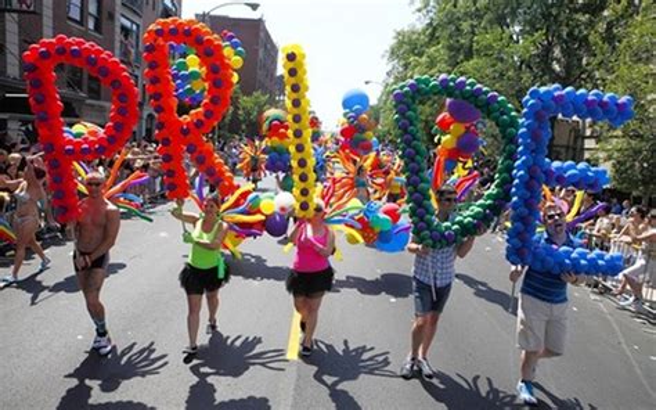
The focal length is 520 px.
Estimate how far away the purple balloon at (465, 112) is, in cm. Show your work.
Edge pixels: (445, 107), (481, 115)
Actual size ≈ 37.4 cm
Size in pixels = √((481 - 445)² + (115 - 107)²) = 37 px
Depth = focal length × actual size / size in pixels = 520 × 37.4 / 37 = 525.6 cm
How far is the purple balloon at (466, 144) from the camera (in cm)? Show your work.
Edge pixels: (456, 143), (479, 143)
Actual size ≈ 26.1 cm
Size in pixels = 479 - 456 = 23 px
Depth = focal length × actual size / size in pixels = 520 × 26.1 / 23 = 590.1 cm
